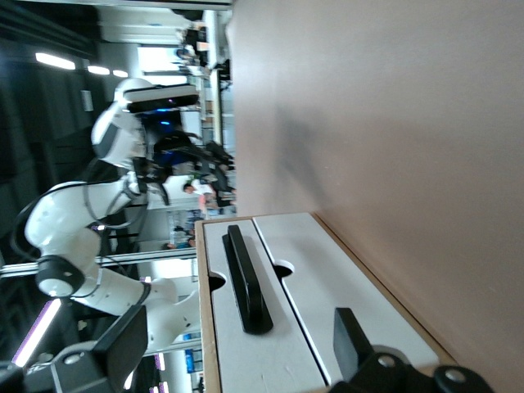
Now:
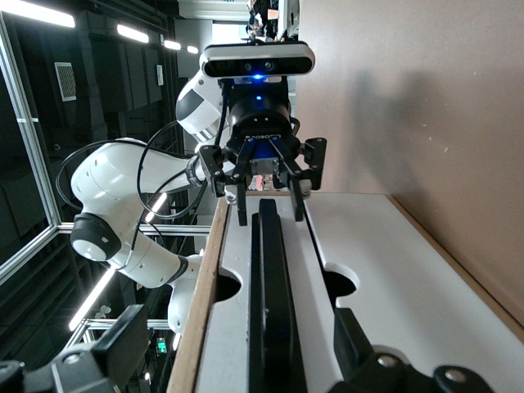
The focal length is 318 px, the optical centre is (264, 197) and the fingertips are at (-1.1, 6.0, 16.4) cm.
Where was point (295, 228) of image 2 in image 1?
[252, 241]
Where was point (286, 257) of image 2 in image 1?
[249, 260]
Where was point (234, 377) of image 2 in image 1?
[234, 322]
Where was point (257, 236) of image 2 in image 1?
[230, 248]
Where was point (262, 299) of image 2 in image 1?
[243, 279]
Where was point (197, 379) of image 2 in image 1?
[215, 326]
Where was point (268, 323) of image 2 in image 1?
[250, 289]
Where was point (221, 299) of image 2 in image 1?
[215, 288]
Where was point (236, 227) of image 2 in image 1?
[213, 245]
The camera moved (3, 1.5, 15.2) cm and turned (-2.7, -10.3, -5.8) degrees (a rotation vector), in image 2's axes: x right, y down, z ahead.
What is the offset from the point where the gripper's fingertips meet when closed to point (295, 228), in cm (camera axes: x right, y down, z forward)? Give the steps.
Match in image 1: (252, 241)
Lens distortion: small
With the camera's turn undone = (252, 241) rotated by (2.7, 10.3, 5.8) degrees = (306, 228)
Disparity in x = 306 - 295 = 11 px
Pixels from centre = 306 - 264 = 42 px
Depth = (focal length * move right - pixels from centre * move ahead) / disparity = (318 * 3 - 42 * 15.2) / 11 = (954 - 638.4) / 11 = 315.6 / 11 = 28.7 cm
Right of the camera = (x - centre x) * depth / focal length = (295 - 264) * 28.7 / 318 = 2.8 cm
Down from the camera = (y - centre y) * depth / focal length = (228 - 197) * 28.7 / 318 = 2.8 cm
Offset = (right, down, depth) - fingertips = (2.8, 2.8, 28.7) - (-1.1, 6.0, 16.4) = (3.9, -3.2, 12.3) cm
Is that point where the fingertips would close? no
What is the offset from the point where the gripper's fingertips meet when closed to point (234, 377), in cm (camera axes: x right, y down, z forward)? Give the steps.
Match in image 1: (234, 322)
Lens distortion: small
With the camera's turn undone = (234, 322) rotated by (2.7, 10.3, 5.8) degrees = (280, 304)
Disparity in y = 304 - 377 = -73 px
Pixels from centre = 304 - 197 = 107 px
Depth = (focal length * move down - pixels from centre * move ahead) / disparity = (318 * 1.5 - 107 * 15.2) / (-73) = (477 - 1626.4) / (-73) = -1149.4 / (-73) = 15.7 cm
Right of the camera = (x - centre x) * depth / focal length = (234 - 264) * 15.7 / 318 = -1.5 cm
Down from the camera = (y - centre y) * depth / focal length = (377 - 197) * 15.7 / 318 = 8.9 cm
Offset = (right, down, depth) - fingertips = (-1.5, 8.9, 15.7) - (-1.1, 6.0, 16.4) = (-0.4, 2.9, -0.7) cm
Is that point where the fingertips would close? no
